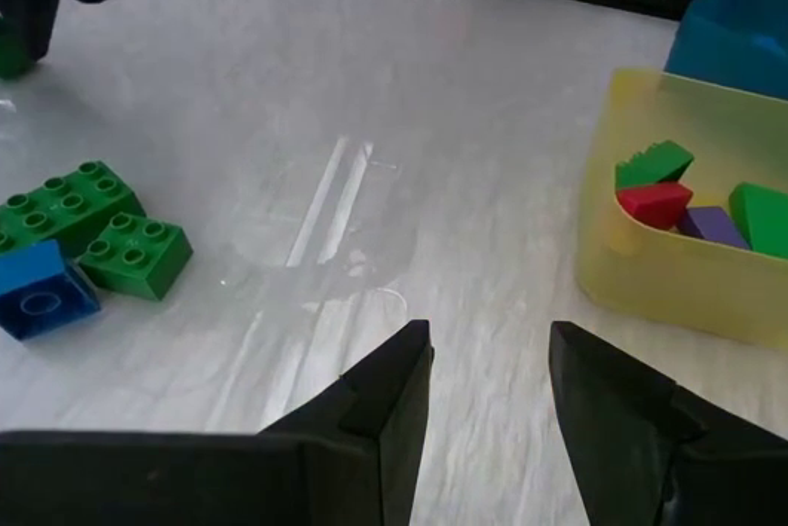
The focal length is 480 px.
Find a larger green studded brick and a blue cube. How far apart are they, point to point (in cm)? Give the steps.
Larger green studded brick: pixel (64, 213), depth ≈ 22.3 cm
Blue cube: pixel (27, 290), depth ≈ 18.9 cm
Offset across the image ≈ 3.6 cm
Depth offset = 22.3 - 18.9 = 3.4 cm
Total distance = sqrt(offset across the image^2 + depth offset^2) = sqrt(3.6^2 + 3.4^2) = 5.0 cm
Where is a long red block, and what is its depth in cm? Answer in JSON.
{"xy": [655, 204], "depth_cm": 24.8}
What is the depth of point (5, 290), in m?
0.18
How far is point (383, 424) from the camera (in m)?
0.06
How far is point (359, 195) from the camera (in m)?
0.28
